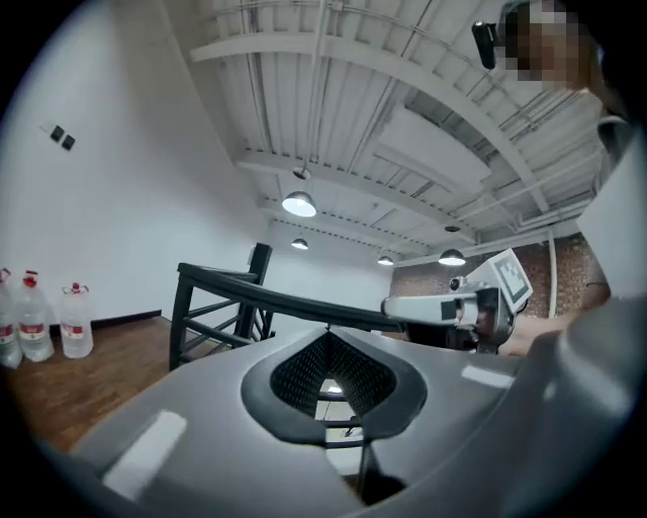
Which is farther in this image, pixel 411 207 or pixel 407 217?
pixel 407 217

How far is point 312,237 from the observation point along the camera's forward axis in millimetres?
6029

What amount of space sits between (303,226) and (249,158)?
11.986 feet

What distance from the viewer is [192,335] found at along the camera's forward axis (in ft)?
4.690

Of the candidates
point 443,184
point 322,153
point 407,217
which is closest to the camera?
point 443,184

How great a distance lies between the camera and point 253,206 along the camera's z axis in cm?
375.6

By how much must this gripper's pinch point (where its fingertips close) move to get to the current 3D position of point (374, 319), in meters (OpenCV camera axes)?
(0.196, 0.209, 0.470)

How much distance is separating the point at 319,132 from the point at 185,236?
243.1 cm

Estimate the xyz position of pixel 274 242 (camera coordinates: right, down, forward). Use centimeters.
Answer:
(-194.1, -49.3, 575.2)

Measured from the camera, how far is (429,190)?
237.8 centimetres

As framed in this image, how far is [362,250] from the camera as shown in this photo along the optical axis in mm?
6276

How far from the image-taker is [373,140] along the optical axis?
1770mm

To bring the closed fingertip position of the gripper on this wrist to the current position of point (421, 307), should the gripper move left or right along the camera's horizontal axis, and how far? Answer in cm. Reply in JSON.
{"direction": "right", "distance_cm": 9.7}

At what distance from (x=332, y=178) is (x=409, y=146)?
1383 mm

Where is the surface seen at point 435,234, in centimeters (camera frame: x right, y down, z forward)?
(326.1, -61.3, 391.6)

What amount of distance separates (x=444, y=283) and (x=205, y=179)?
5977mm

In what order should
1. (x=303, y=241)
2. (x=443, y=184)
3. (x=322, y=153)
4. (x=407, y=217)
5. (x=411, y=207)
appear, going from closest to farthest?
(x=443, y=184) < (x=322, y=153) < (x=411, y=207) < (x=407, y=217) < (x=303, y=241)

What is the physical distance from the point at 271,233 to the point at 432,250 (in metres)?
6.013

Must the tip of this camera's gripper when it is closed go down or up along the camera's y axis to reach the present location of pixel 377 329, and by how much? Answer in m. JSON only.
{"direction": "down", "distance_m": 0.258}

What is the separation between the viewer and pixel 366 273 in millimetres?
6175

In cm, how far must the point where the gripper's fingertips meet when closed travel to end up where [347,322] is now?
51.2

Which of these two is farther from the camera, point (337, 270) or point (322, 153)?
point (337, 270)

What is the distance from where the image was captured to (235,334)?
1.220m

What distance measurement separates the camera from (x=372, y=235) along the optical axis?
15.209 ft

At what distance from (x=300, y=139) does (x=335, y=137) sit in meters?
0.546

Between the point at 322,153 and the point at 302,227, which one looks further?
the point at 302,227

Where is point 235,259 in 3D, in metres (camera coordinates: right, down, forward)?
(-2.276, 0.115, 3.567)
